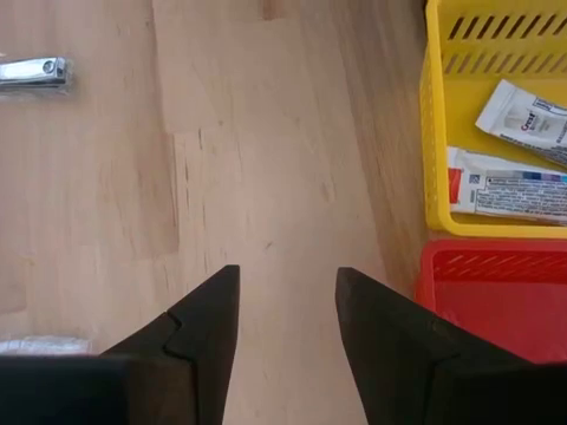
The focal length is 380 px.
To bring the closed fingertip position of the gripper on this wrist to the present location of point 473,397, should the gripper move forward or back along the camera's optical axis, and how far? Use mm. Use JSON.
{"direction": "back", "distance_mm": 58}

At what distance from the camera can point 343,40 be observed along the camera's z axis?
0.777 feet

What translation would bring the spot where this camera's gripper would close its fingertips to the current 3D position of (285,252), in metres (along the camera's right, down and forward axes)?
(-0.003, 0.003, 0.101)

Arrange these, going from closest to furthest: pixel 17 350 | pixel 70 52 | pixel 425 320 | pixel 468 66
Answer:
pixel 425 320, pixel 17 350, pixel 468 66, pixel 70 52

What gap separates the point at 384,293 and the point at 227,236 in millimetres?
137

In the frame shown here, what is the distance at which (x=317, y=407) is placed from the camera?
19.4cm

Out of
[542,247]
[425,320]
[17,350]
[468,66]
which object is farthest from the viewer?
[468,66]

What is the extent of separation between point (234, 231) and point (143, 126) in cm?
8.6

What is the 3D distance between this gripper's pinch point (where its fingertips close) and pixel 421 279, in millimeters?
71

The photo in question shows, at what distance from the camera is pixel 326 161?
22.1 cm

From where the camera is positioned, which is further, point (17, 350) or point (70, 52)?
point (70, 52)

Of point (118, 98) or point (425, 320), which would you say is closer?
point (425, 320)

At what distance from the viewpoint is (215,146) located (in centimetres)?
22.4

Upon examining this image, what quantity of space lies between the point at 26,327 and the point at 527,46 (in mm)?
309

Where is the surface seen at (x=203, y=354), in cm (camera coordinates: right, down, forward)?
(-1.3, 2.3, 6.2)

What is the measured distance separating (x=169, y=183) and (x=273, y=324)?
0.325ft

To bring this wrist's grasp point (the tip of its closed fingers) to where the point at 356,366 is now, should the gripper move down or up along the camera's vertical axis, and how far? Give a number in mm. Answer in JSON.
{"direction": "down", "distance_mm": 17}

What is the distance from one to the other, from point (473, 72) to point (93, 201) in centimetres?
23.0

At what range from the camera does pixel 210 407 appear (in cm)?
7.0

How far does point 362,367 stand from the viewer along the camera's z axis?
87mm

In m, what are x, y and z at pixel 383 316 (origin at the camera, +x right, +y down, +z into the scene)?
(0.019, 0.021, 0.076)

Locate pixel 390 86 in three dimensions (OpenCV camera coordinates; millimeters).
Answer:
(63, -74, 230)

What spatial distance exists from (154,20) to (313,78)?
0.111 meters

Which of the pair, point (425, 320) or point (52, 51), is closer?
point (425, 320)

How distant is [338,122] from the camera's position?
0.741 ft

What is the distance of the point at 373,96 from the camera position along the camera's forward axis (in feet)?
0.752

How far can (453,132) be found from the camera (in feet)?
0.728
